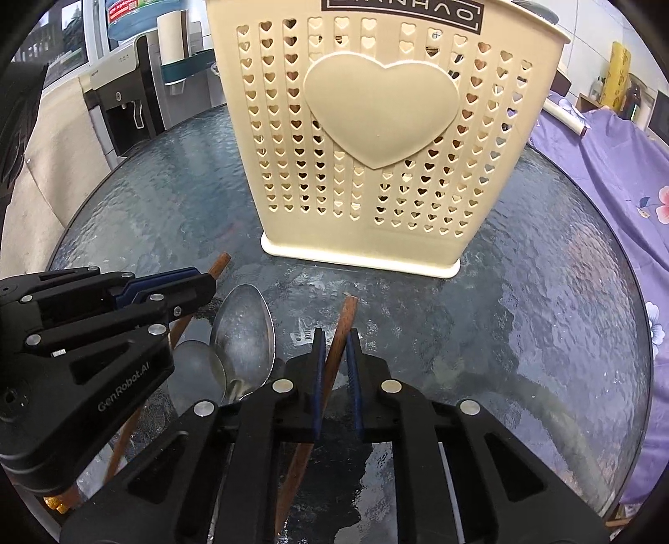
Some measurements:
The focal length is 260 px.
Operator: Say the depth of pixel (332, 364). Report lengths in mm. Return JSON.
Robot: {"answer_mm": 116}
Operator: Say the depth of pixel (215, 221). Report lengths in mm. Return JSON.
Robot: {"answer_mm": 186}
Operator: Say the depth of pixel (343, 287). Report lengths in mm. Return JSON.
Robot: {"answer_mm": 152}
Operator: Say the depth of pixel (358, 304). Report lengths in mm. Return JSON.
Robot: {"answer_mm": 145}
